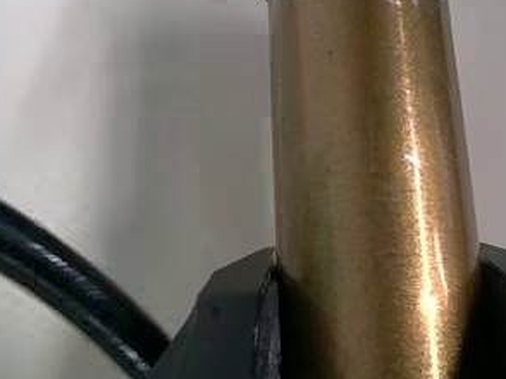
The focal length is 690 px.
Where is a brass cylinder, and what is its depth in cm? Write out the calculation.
Position in the image: (376, 235)
Edge pixels: (281, 268), (475, 262)
Size in the image = sqrt((475 - 281)**2 + (268 - 262)**2) = 194 px
Physical size ~ 2.3 cm
Depth = focal length * physical size / size in the image = 690 * 2.3 / 194 = 8.2 cm
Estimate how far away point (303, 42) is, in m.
0.089
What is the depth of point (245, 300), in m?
0.075
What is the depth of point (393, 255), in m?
0.078
